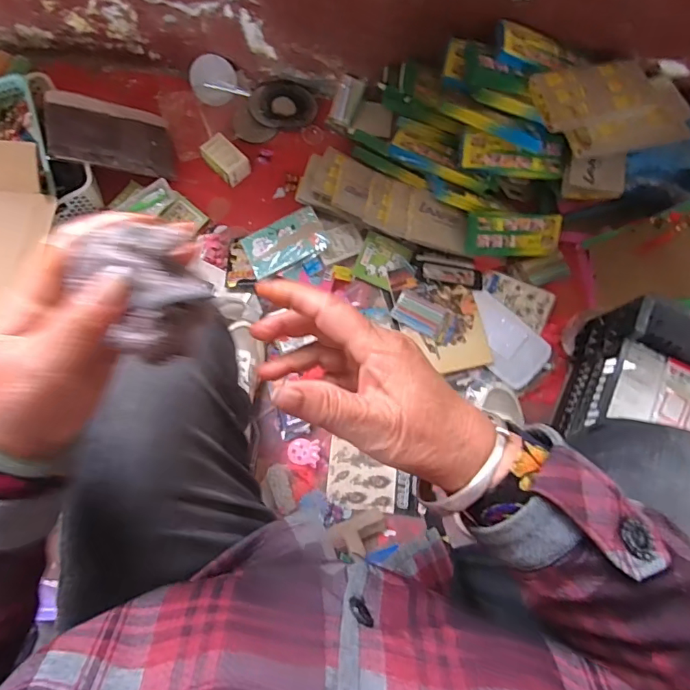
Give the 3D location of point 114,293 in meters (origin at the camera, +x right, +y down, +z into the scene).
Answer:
(-0.108, -0.025, 0.212)

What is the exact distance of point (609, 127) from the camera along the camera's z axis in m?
0.781

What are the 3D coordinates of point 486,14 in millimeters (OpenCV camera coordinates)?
(226, -542, 762)

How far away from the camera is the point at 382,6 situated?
0.765 meters

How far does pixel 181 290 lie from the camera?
22.0cm

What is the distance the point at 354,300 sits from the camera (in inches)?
34.21

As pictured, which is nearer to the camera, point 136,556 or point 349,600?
point 349,600

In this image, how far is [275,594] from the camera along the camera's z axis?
27.8 cm

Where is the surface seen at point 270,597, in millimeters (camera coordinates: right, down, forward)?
(-44, 142, 274)

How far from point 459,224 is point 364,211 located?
0.171 m

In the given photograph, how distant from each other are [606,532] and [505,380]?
2.013ft

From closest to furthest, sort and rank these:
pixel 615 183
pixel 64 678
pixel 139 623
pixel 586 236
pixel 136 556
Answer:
pixel 64 678 → pixel 139 623 → pixel 136 556 → pixel 615 183 → pixel 586 236

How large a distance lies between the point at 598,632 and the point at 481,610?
0.144 m

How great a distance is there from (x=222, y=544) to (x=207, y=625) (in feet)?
0.501

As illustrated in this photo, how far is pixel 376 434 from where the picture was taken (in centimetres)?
23.4

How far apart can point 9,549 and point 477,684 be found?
0.249 m

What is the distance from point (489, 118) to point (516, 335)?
0.366 m

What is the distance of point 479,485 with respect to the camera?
245mm

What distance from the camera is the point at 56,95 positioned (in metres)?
0.785

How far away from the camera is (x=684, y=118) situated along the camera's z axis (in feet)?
2.707

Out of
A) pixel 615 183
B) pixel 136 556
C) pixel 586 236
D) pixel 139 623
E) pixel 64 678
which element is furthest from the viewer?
pixel 586 236

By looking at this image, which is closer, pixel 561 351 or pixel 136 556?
pixel 136 556
